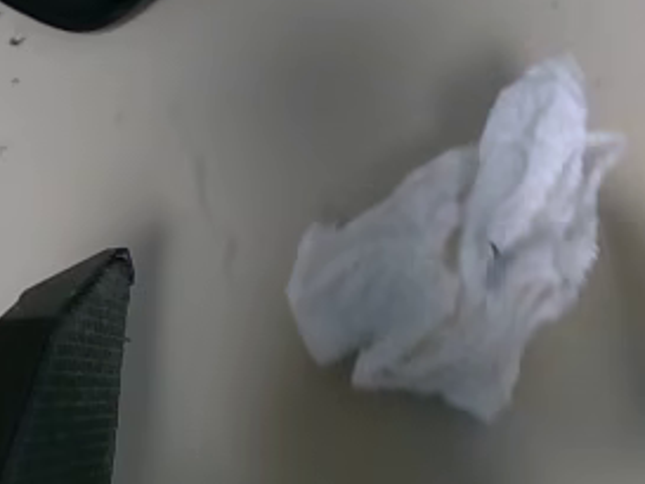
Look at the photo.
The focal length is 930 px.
Query: Who's closer to the camera, pixel (426, 36) or pixel (483, 482)?
Result: pixel (483, 482)
Query: Say the depth of the crumpled white tissue near (466, 258). [inches]
Result: 5.7
Query: Need depth of pixel (133, 5) from the camera. [inches]
Result: 6.8
Query: Can you estimate how far the crumpled white tissue near (466, 258) is from pixel (483, 482), in inches?
Result: 1.3
Query: Distance, pixel (426, 36) to pixel (554, 74), in inches?
Result: 1.2
Query: What depth does the camera see pixel (632, 168) at, in inches?
Result: 6.1
Query: Check whether the distance from the camera to pixel (346, 119) exceeds 2.6 in. Answer yes or no.
Result: yes
Query: How far is pixel (554, 74) from me, looking through this camera, in inches?
Result: 5.6
